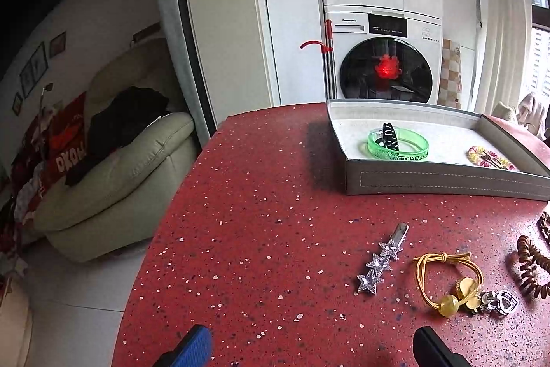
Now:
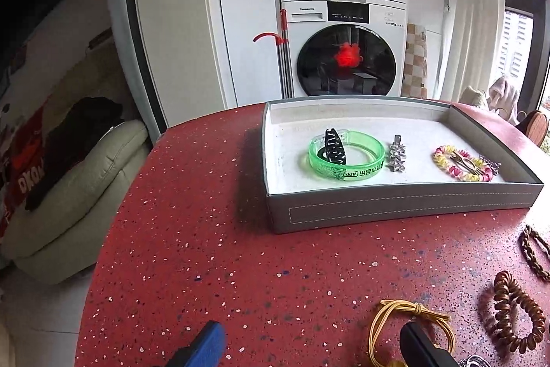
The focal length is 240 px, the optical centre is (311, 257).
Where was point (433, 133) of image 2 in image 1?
[467, 137]
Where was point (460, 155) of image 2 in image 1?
[489, 154]
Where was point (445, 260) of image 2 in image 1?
[478, 225]
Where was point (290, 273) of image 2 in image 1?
[359, 221]
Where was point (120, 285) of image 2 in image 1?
[194, 228]
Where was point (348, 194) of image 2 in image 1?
[406, 167]
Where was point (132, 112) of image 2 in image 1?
[178, 106]
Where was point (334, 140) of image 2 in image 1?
[389, 132]
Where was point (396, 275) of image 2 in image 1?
[441, 230]
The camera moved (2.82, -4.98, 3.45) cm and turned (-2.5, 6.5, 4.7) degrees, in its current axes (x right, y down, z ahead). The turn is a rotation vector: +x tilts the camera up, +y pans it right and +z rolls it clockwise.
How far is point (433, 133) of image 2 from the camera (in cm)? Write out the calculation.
In image 1: (467, 137)
Lens distortion: too large to triangulate
Estimated depth ≈ 27.1 cm
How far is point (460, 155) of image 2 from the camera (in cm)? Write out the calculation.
In image 1: (489, 154)
Lens distortion: too large to triangulate
Estimated depth ≈ 21.8 cm
